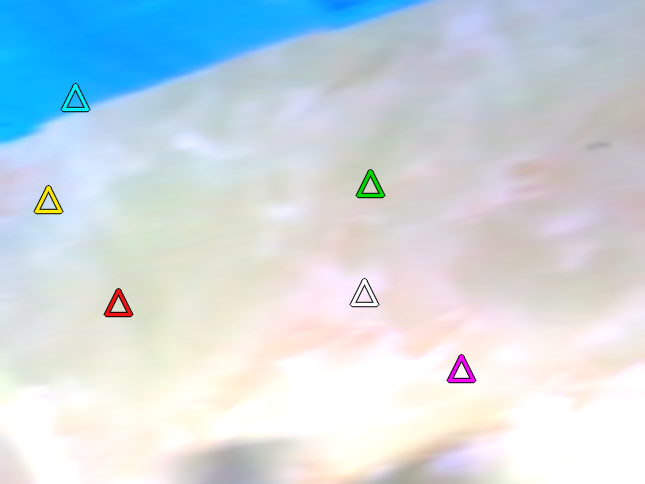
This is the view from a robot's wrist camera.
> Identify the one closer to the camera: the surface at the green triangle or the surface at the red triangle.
It's the surface at the green triangle.
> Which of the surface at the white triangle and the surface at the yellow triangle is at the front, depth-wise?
The surface at the white triangle sits closer.
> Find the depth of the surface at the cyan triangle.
That's 19.2 centimeters.
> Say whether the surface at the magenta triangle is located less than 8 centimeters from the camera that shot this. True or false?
False.
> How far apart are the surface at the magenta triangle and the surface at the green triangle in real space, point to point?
About 5.0 centimeters.
